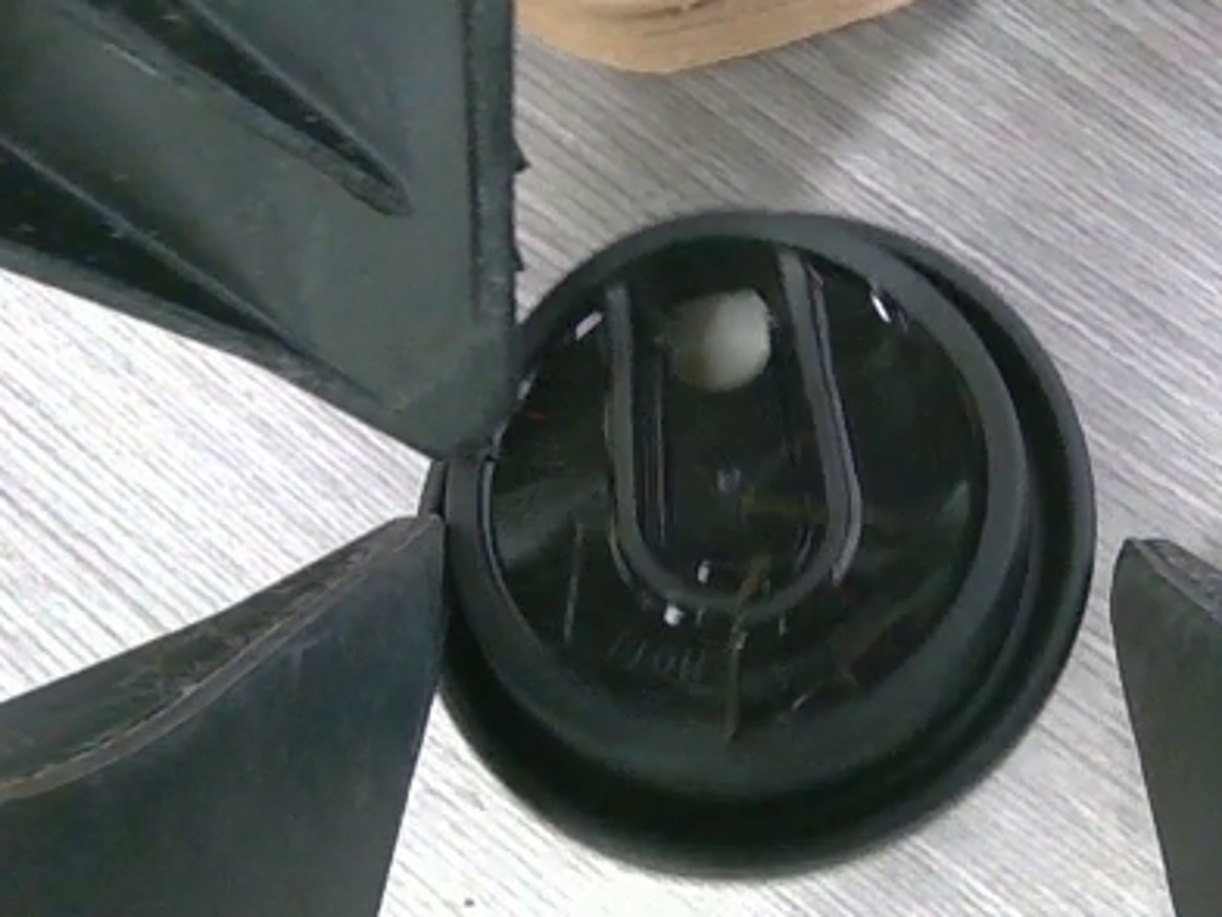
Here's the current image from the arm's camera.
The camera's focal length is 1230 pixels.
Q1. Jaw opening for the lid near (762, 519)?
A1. About 7.9cm.

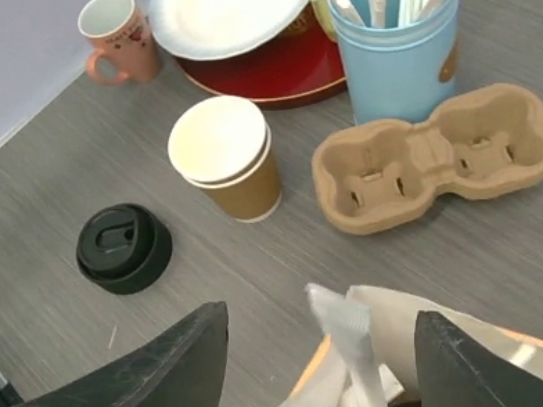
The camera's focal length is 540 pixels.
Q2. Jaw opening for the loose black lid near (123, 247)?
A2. About 8.9cm.

